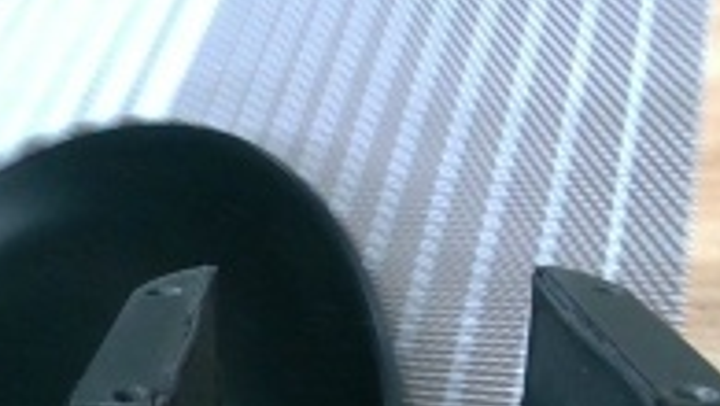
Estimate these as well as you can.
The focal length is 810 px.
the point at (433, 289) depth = 17.6 cm
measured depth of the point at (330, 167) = 21.6 cm
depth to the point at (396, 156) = 20.6 cm
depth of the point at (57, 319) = 21.8 cm
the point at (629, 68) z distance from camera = 19.0 cm
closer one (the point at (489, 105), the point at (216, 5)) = The point at (489, 105)
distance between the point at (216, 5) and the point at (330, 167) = 11.3 cm
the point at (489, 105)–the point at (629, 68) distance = 3.3 cm
